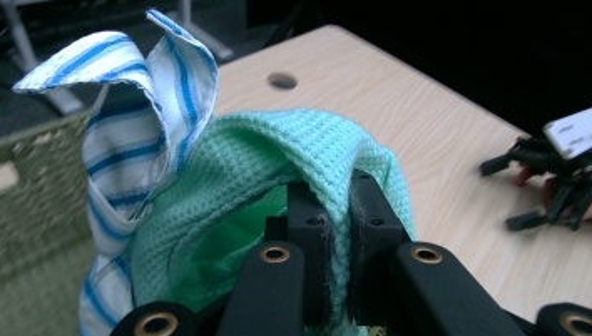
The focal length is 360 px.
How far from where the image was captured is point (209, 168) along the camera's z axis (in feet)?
0.341

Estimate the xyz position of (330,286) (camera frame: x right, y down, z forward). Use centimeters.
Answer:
(0.8, 2.8, 8.4)

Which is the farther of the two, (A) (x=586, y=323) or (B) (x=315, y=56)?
(B) (x=315, y=56)

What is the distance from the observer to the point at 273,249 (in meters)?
0.073

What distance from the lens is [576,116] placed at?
1.357ft

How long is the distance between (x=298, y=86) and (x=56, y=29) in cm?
168.5

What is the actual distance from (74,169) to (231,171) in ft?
0.939

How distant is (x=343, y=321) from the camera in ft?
0.282

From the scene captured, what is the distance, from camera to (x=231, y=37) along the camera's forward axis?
1998mm

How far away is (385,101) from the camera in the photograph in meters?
0.611

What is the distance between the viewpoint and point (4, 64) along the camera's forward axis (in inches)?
59.76

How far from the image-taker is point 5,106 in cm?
136.8

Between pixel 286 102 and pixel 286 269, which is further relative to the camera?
pixel 286 102

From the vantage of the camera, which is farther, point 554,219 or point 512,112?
point 512,112

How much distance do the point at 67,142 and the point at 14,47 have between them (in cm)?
162.2

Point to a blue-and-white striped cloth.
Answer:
(137, 106)

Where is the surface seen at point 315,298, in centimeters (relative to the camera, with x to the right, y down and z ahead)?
(0.4, 2.8, 7.8)

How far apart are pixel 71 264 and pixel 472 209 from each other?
461 millimetres
